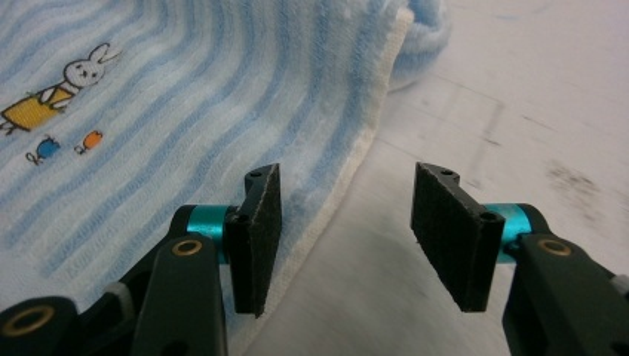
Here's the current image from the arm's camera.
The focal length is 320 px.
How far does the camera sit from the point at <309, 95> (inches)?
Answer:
5.2
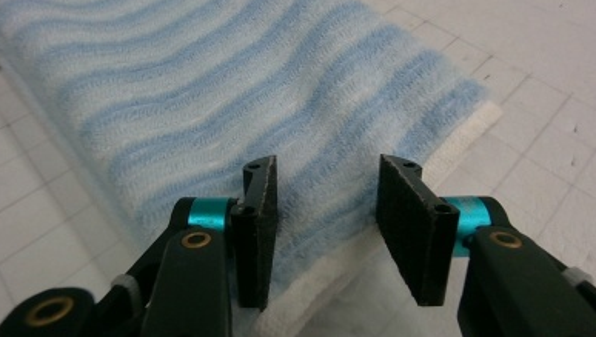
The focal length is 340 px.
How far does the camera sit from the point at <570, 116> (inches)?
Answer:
5.8
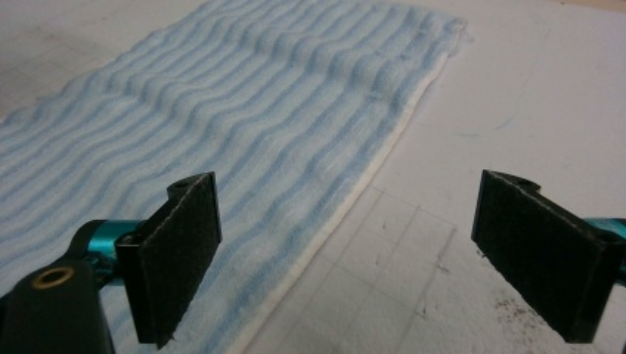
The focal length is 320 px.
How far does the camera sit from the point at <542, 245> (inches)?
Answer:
2.8
